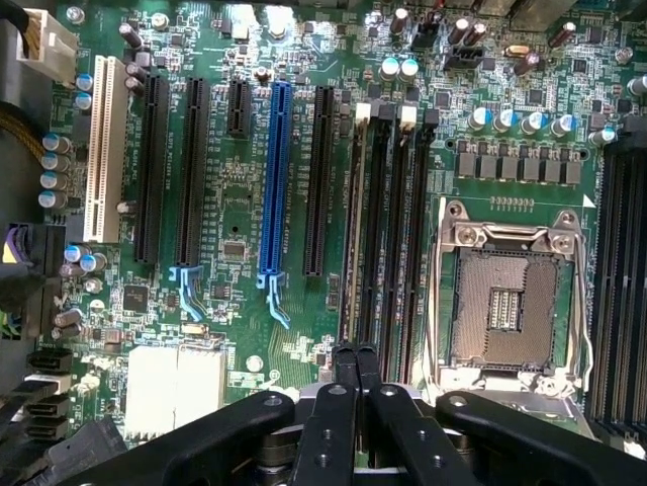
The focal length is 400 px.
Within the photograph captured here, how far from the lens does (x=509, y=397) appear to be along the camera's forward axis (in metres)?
0.189

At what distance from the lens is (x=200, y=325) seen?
19.7 centimetres

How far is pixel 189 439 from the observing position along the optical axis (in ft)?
0.276

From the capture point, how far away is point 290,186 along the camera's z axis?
197mm

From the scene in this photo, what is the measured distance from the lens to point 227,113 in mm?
190

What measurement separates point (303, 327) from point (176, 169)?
3.96 inches

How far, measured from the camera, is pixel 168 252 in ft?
0.648

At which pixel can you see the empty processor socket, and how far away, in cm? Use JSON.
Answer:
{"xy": [505, 294], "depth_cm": 19.5}

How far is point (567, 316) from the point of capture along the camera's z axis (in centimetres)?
19.6

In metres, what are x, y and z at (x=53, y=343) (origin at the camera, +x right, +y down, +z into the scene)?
(-0.135, 0.048, 0.197)

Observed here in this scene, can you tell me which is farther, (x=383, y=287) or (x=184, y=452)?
(x=383, y=287)

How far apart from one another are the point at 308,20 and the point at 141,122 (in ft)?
0.319

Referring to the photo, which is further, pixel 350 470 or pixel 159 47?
pixel 159 47

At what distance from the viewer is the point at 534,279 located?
0.640 ft

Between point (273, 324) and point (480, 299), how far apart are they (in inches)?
4.05

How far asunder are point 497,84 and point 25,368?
0.274 metres

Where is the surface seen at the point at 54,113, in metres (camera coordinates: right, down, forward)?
(-0.133, -0.066, 0.196)

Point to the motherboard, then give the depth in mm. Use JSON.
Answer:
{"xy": [233, 213], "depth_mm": 197}
